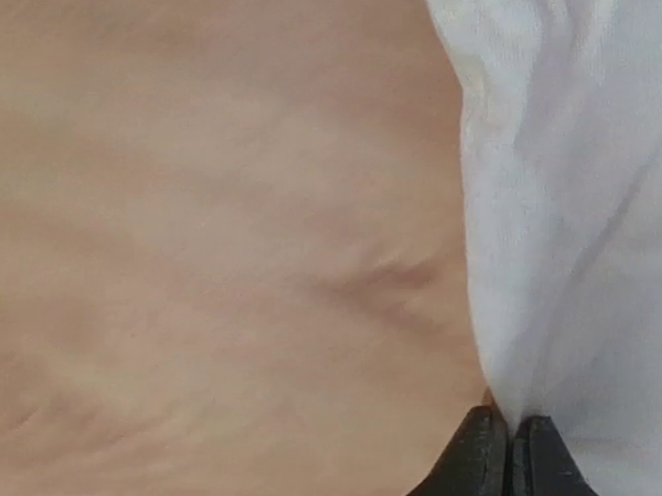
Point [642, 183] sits 5.2in from the camera.
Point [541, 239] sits 5.4in from the camera.
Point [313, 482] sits 6.3in from the camera.
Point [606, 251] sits 5.3in from the camera.
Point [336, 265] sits 5.8in from the camera.
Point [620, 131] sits 5.1in from the camera.
